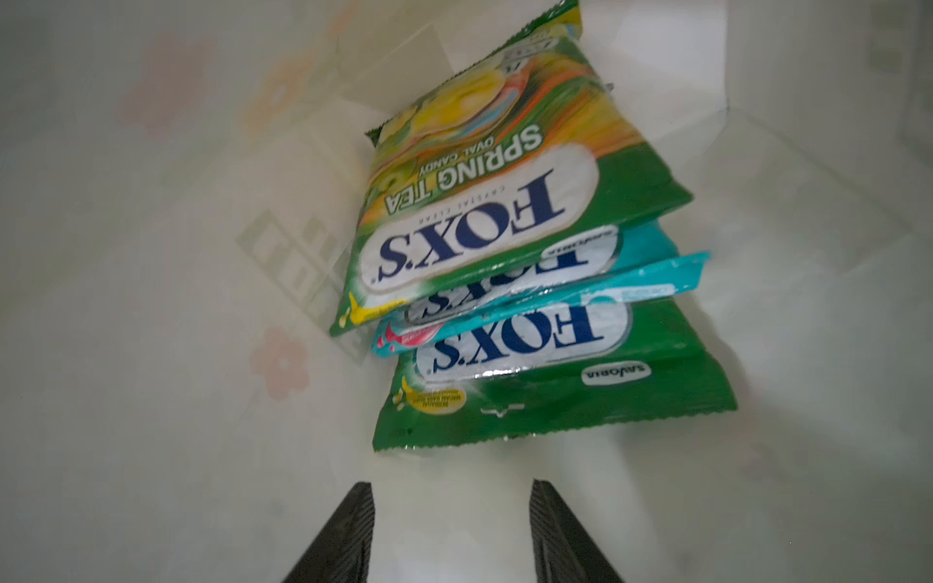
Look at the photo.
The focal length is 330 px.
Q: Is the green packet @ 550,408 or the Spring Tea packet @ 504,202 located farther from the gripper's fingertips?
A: the Spring Tea packet
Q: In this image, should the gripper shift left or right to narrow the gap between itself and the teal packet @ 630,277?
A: right
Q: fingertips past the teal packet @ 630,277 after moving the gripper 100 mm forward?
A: yes
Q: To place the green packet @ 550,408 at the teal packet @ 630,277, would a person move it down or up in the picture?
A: up
